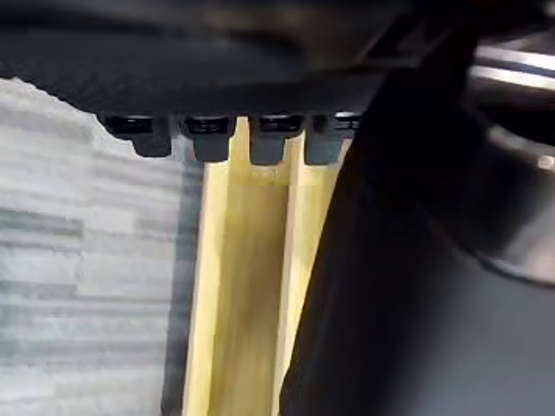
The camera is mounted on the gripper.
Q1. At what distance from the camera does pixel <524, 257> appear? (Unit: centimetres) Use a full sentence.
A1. The camera is separated from pixel <524, 257> by 4.4 centimetres.

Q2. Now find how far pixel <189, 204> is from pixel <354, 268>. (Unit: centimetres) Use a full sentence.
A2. Pixel <354, 268> and pixel <189, 204> are 69.3 centimetres apart.

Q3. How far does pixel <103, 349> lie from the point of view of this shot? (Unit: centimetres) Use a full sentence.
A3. Seen from the camera, pixel <103, 349> lies at a depth of 65.2 centimetres.

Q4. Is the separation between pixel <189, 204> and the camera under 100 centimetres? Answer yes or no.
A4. yes

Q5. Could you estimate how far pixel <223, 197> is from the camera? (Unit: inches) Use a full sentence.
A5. The distance between the lens and pixel <223, 197> is 23.7 inches.

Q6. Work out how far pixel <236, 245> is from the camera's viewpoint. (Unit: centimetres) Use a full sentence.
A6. The range from the camera to pixel <236, 245> is 60.9 centimetres.

